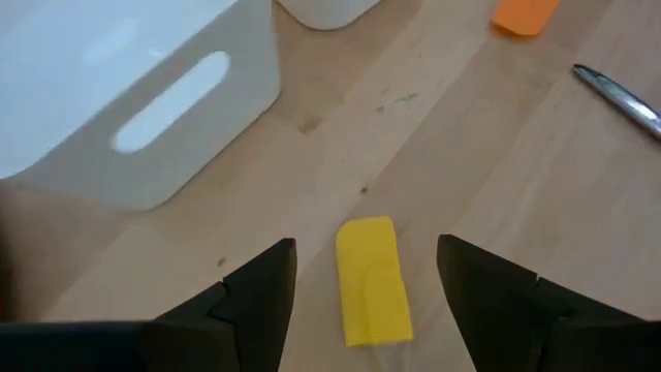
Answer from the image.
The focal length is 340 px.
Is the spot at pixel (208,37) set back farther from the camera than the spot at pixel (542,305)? yes
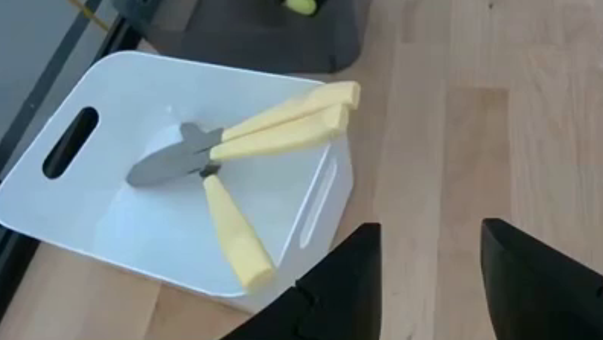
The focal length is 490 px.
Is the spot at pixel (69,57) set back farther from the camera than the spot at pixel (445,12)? yes
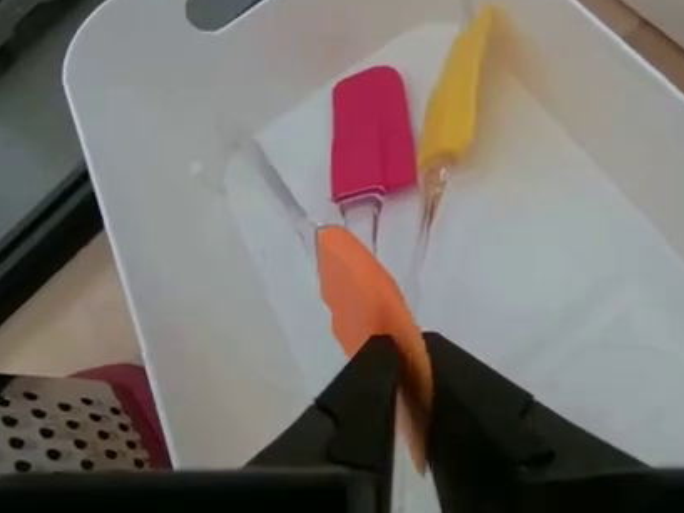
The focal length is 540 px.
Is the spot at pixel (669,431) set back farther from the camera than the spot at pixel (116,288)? no
